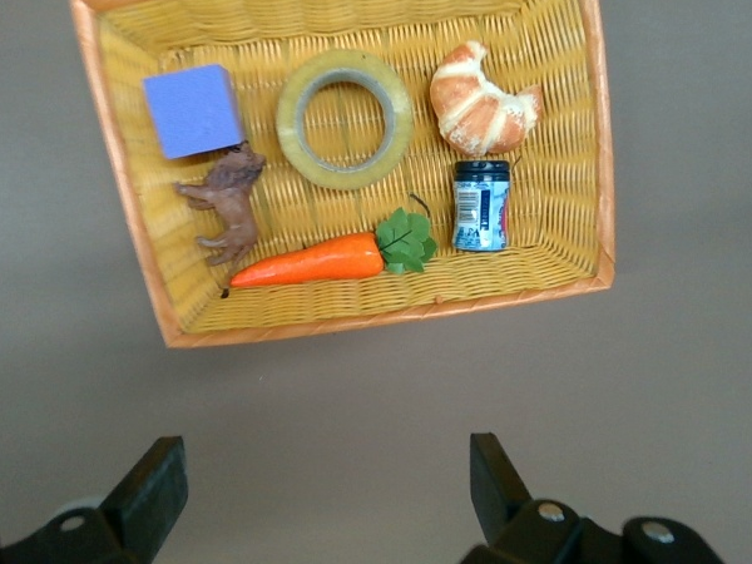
1. Which horizontal direction in the frame should the gripper slide to get away from the tape near (329, 68)?
right
2. The tape near (329, 68) stays where it is. Does the croissant near (485, 119) need to be moved left or right to reach it?
left
3. State whether the yellow basket near (256, 21) lies to the right or left of the croissant near (485, 119) as seen in the image.
left
4. Down or up in the image: which way moves the gripper toward the yellow basket near (256, 21)?
up
